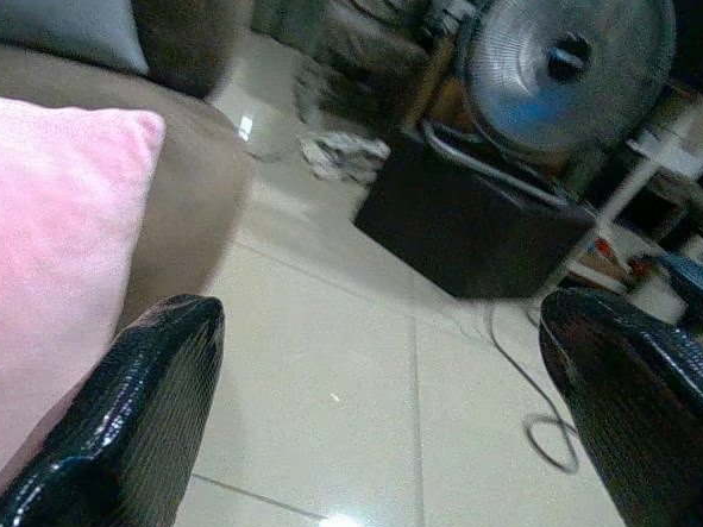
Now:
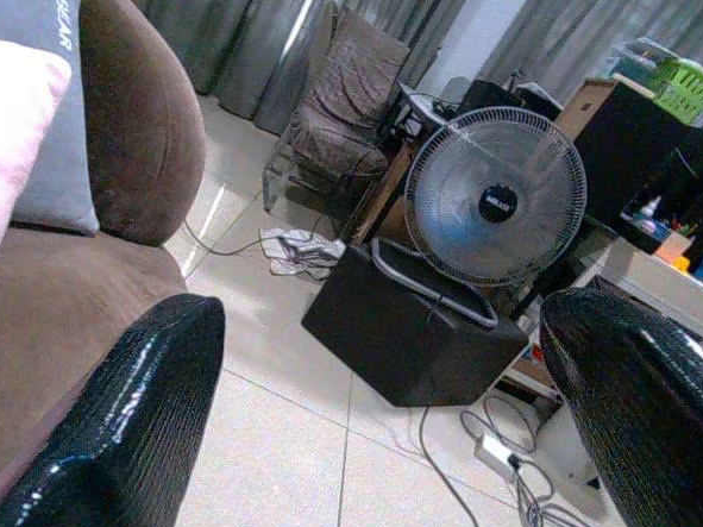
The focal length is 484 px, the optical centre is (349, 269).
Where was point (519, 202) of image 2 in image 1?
[594, 55]
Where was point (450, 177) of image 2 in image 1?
[510, 39]
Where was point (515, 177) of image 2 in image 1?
[589, 26]
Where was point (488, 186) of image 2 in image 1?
[556, 41]
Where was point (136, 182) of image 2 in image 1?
[177, 15]
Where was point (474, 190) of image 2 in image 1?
[539, 49]
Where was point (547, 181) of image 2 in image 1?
[628, 25]
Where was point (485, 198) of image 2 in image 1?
[553, 55]
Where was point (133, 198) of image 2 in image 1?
[180, 37]
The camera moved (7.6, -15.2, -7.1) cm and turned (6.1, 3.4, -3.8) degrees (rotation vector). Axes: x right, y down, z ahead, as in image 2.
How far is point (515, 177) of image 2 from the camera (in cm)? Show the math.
Same point in image 1: (589, 26)
Lens distortion: small
Corrected for the turn = (589, 26) rotated by (-6.1, -3.4, 3.8) degrees = (557, 107)
Disparity in y = 107 − 177 = -70 px
Pixels from centre = 107 − 269 = -162 px
Depth = (focal length × move down − pixels from centre × move ahead) / disparity = (484 × (-15.2) − (-162) × (-7.1)) / (-70) = (-7356.8 − 1150.2) / (-70) = -8507 / (-70) = 121.5 cm
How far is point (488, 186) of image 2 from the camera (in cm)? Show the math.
Same point in image 1: (556, 41)
Lens distortion: small
Corrected for the turn = (556, 41) rotated by (-6.1, -3.4, 3.8) degrees = (527, 118)
Disparity in y = 118 − 186 = -68 px
Pixels from centre = 118 − 269 = -151 px
Depth = (focal length × move down − pixels from centre × move ahead) / disparity = (484 × (-15.2) − (-151) × (-7.1)) / (-68) = (-7356.8 − 1072.1) / (-68) = -8428.9 / (-68) = 124.0 cm
